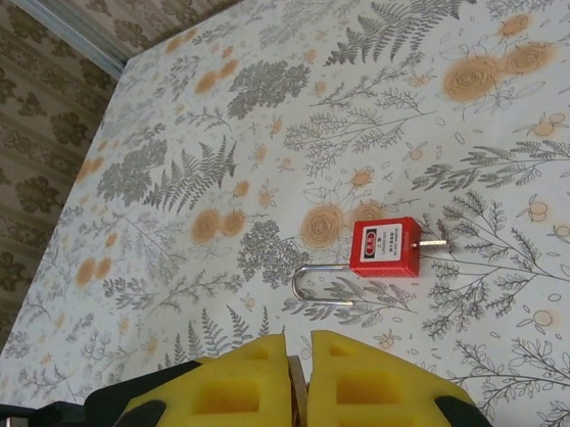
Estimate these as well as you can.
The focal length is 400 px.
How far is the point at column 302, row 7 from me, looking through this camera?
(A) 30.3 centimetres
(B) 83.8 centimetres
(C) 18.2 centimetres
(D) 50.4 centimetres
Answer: (D) 50.4 centimetres
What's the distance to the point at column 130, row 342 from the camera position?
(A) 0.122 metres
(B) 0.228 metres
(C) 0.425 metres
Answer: (C) 0.425 metres
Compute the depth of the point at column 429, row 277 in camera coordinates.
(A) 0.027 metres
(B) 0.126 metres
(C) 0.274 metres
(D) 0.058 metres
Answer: (C) 0.274 metres
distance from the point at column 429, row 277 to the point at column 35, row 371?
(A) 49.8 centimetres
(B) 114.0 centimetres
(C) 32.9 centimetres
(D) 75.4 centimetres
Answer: (A) 49.8 centimetres
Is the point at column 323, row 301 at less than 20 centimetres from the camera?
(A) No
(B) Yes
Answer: (A) No
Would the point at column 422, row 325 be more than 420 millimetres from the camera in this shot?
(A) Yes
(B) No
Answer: (B) No
